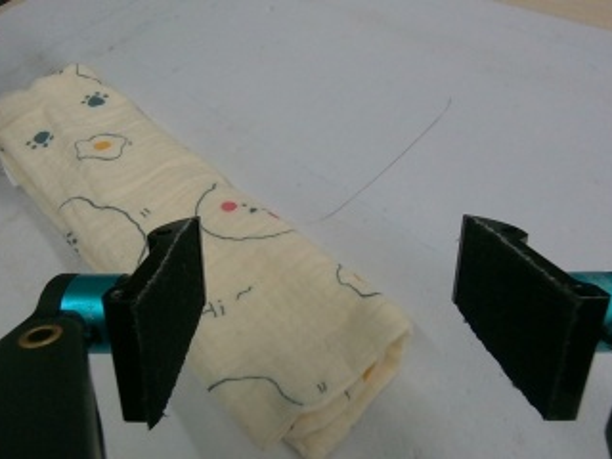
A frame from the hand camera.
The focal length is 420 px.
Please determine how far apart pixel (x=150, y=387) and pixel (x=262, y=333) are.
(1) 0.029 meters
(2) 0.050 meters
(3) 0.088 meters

3

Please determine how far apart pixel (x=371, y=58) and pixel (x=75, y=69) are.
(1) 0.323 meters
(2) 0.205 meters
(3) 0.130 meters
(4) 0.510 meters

2

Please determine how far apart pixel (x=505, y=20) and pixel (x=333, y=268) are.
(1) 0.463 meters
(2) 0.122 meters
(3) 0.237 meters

3

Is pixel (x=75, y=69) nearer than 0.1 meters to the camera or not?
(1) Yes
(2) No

2

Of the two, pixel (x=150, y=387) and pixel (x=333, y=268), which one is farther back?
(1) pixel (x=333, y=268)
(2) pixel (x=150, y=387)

1

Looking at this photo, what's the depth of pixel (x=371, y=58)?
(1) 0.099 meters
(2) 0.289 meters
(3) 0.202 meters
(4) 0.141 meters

2

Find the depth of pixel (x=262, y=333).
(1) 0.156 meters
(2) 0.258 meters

1

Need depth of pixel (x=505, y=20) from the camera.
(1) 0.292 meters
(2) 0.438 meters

1

